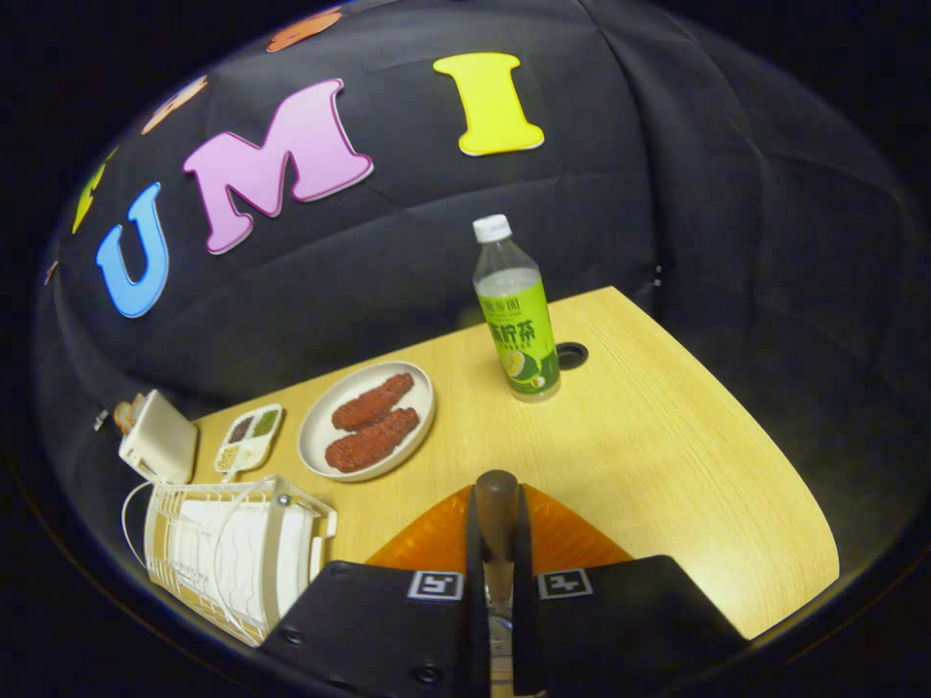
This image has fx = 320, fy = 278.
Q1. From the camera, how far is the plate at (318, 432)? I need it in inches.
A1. Its depth is about 14.3 in.

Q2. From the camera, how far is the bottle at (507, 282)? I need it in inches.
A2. Its depth is about 9.9 in.

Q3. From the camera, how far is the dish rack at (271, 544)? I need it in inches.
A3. Its depth is about 6.3 in.

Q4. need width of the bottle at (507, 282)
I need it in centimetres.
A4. 5.4 cm wide.

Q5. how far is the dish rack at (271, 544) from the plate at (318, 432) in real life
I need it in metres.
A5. It comes to 0.221 m.

